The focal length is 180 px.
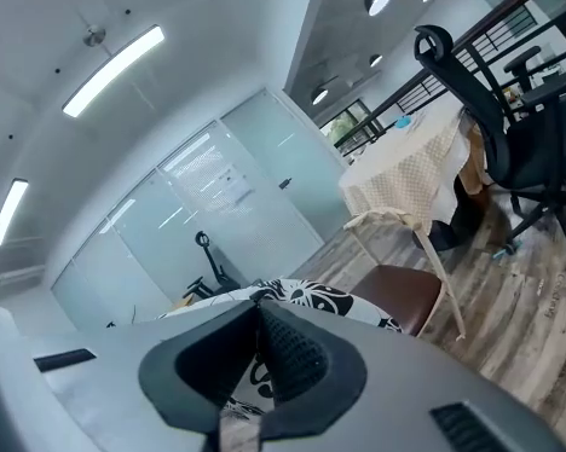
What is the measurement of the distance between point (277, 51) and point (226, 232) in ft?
8.544

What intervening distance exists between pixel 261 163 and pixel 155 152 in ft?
5.206

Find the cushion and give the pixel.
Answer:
(318, 299)

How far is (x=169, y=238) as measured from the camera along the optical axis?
225.0 cm

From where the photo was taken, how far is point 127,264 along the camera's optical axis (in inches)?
84.71

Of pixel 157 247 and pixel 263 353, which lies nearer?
pixel 263 353

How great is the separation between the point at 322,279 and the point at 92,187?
3.583 meters

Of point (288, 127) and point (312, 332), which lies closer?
point (312, 332)

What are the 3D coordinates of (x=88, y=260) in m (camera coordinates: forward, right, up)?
(1.989, -3.100, -0.638)

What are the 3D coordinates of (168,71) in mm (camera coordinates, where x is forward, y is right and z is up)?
(1706, -1513, 2124)

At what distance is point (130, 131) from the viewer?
199.0cm

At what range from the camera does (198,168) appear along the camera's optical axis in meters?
2.272

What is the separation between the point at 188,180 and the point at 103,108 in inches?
66.21

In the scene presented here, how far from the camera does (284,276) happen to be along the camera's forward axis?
2594 millimetres

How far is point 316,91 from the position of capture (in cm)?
400.0

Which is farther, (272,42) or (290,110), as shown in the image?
(290,110)

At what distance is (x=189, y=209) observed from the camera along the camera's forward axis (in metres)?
2.280

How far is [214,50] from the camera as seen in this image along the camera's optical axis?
1.830 m
